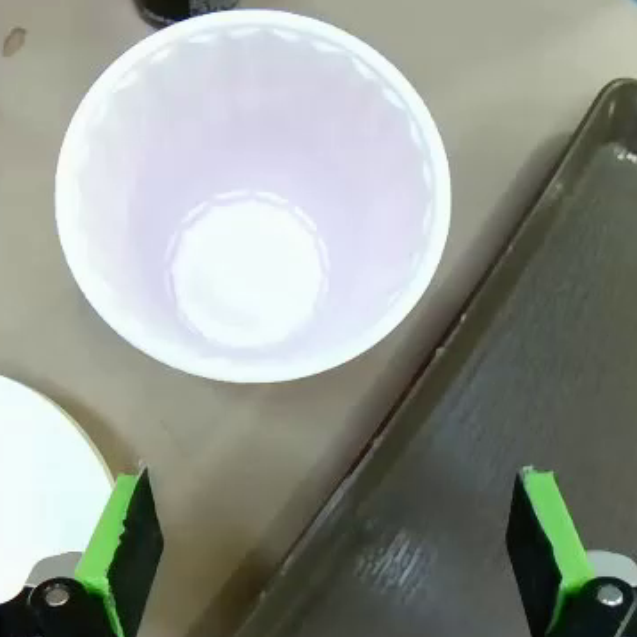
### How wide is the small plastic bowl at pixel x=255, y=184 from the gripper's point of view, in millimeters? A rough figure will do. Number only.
97

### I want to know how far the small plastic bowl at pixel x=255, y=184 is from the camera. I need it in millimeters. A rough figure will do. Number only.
241

